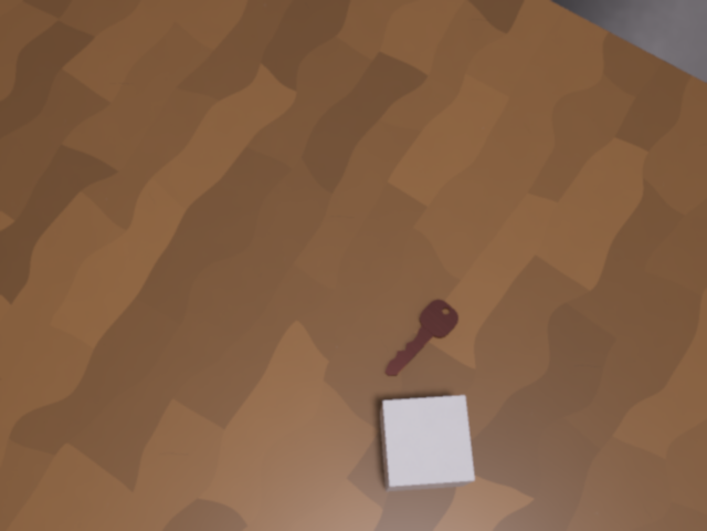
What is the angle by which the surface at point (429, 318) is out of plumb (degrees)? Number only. 90
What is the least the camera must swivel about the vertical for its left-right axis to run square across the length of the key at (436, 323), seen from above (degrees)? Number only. 42
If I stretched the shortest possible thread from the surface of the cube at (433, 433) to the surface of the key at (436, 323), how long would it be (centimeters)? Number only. 1.9
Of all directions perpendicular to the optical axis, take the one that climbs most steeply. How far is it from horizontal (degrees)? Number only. 19
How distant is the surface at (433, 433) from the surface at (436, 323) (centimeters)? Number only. 7.3
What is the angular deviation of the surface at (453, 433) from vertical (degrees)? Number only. 90
